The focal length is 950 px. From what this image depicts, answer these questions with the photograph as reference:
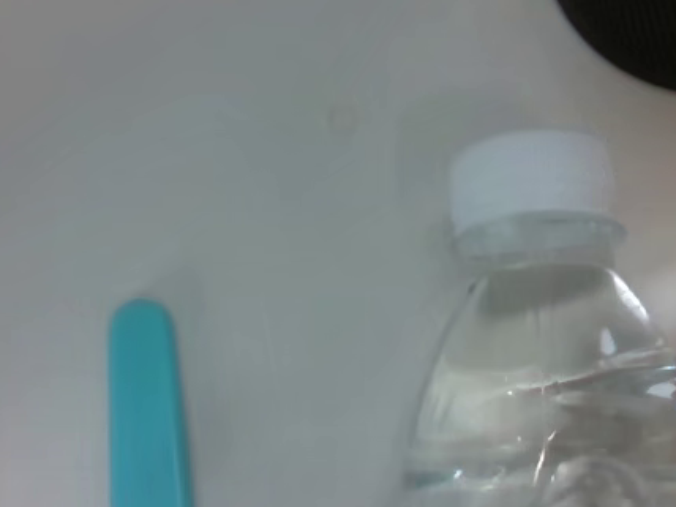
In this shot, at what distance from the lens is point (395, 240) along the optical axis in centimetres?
21.5

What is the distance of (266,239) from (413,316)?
3.8 cm

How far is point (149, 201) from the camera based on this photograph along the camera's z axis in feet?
0.721

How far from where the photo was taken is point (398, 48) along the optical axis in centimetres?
22.7

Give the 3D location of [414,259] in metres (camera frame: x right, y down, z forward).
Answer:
(0.017, 0.001, 0.213)

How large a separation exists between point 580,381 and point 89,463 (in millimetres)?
105

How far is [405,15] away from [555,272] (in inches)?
2.84

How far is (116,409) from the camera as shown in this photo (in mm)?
202

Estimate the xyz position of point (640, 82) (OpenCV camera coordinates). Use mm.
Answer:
(69, -39, 223)

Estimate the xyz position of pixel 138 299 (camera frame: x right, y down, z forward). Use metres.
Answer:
(-0.045, 0.010, 0.214)

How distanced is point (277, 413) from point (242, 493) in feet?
0.060

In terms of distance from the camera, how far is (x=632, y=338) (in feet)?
0.665

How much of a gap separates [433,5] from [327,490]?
0.115 meters

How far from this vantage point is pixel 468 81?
224mm

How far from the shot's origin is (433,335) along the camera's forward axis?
8.21 inches

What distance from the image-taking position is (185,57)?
229 mm

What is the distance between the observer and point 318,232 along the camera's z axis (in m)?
0.216

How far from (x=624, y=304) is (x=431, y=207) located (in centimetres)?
4.6
